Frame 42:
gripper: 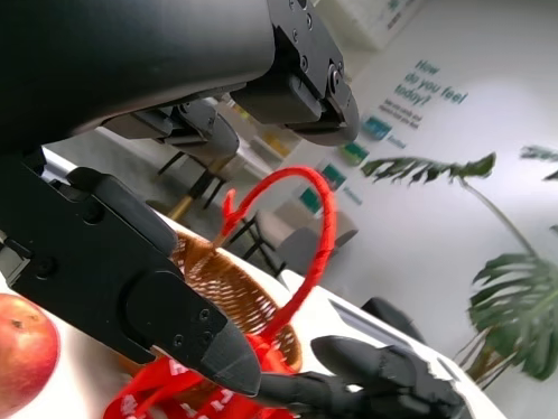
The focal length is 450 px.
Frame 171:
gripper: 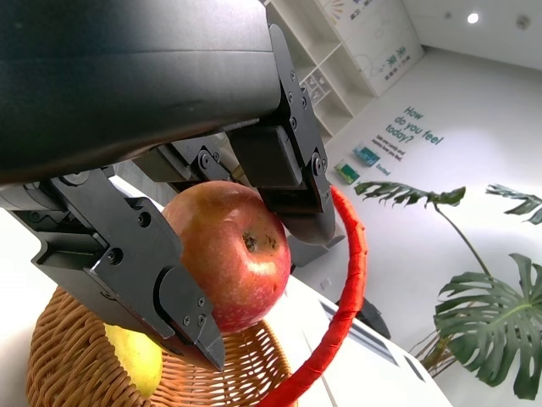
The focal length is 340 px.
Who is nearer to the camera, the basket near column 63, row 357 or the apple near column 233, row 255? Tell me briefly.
The apple, it seems.
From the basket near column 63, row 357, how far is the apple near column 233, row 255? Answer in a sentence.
I get 0.11 m.
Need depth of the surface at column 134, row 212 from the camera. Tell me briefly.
Around 0.09 m.
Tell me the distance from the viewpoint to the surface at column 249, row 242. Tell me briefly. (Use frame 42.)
Somewhere near 3.51 m.
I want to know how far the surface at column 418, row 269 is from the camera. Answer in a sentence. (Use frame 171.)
It's 2.70 m away.
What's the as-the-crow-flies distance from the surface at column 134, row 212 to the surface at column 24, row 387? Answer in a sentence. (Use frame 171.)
I get 0.20 m.
